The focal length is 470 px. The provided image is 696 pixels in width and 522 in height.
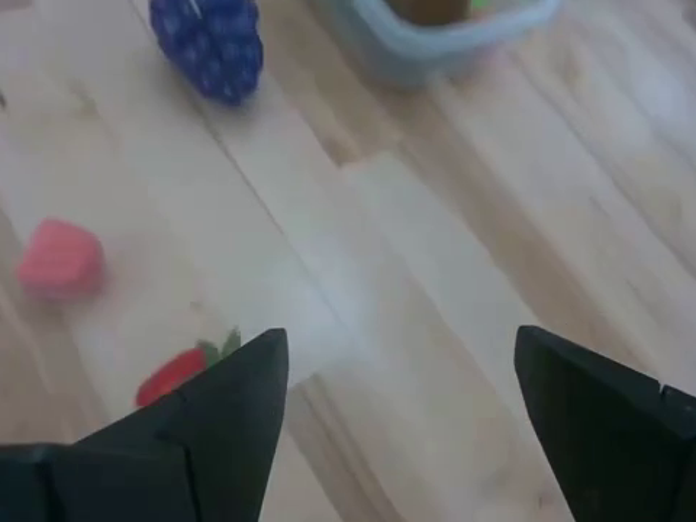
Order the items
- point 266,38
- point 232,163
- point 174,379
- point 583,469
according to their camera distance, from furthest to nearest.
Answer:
point 266,38
point 232,163
point 174,379
point 583,469

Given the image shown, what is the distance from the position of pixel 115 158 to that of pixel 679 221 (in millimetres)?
323

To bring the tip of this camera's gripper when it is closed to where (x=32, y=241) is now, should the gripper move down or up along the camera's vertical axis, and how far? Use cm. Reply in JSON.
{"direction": "up", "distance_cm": 2.6}

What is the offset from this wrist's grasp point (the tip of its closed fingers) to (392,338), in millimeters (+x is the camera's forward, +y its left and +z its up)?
(104, -7, -16)

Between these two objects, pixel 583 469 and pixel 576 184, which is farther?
pixel 576 184

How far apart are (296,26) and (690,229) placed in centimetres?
27.2

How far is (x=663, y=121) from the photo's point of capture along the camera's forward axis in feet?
1.066

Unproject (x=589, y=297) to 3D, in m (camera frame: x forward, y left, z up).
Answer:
(0.248, -0.129, -0.020)

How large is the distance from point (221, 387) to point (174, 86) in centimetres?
20.8

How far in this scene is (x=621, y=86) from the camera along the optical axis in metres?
0.329

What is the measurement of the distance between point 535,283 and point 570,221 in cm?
5.1

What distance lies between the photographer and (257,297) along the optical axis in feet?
0.673

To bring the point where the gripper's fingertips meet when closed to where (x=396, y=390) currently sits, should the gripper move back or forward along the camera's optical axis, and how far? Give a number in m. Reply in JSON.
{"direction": "forward", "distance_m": 0.094}

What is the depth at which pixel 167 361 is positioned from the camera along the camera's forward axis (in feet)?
0.610

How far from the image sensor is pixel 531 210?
263mm

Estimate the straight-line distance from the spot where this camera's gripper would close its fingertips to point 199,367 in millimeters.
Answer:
85

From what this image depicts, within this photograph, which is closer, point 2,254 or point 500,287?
point 2,254

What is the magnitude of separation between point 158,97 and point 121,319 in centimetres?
11.3

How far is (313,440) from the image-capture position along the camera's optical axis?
0.187 metres

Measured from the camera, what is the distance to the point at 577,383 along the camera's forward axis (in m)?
0.079

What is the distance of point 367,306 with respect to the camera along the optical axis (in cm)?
21.6

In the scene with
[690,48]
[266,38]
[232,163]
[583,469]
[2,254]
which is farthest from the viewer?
[690,48]

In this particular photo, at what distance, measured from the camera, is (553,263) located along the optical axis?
0.825 feet

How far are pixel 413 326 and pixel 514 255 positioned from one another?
7.3 centimetres

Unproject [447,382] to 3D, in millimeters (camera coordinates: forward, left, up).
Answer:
(211, -45, -54)

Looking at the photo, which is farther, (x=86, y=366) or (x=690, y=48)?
(x=690, y=48)

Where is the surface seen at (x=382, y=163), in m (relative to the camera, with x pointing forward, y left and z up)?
(0.251, -0.018, 0.052)
